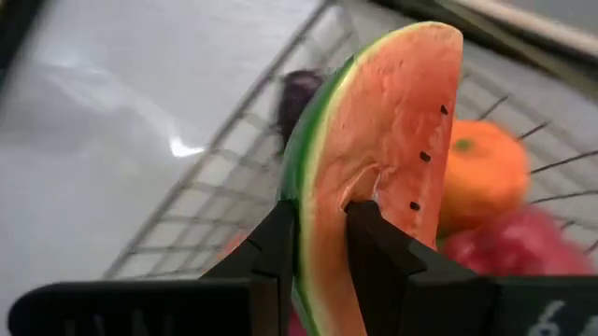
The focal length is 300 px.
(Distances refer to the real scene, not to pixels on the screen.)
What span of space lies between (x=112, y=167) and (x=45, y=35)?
0.781 ft

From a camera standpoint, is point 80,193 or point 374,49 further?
point 80,193

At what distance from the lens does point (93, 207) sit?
0.393 metres

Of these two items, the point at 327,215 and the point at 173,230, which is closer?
the point at 327,215

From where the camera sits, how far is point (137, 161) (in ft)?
1.235

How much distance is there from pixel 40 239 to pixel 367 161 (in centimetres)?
50.5

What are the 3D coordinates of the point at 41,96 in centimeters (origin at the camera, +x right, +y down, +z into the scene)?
(-37.4, -10.3, 44.2)

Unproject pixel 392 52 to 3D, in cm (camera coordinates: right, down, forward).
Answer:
(3.4, -4.0, 10.8)

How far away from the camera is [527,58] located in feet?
0.821

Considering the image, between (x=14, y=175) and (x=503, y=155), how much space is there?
603mm

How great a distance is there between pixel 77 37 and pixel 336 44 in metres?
0.378

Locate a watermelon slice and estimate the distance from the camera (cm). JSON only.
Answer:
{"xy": [374, 168], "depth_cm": 10.5}

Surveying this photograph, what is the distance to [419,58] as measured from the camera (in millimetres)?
114

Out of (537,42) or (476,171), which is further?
(537,42)

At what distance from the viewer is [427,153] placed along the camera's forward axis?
0.116 m

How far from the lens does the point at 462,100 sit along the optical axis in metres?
0.263

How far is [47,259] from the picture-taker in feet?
1.352

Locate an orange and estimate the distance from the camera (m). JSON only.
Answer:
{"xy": [481, 173], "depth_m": 0.179}

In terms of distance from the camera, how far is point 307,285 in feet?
0.310
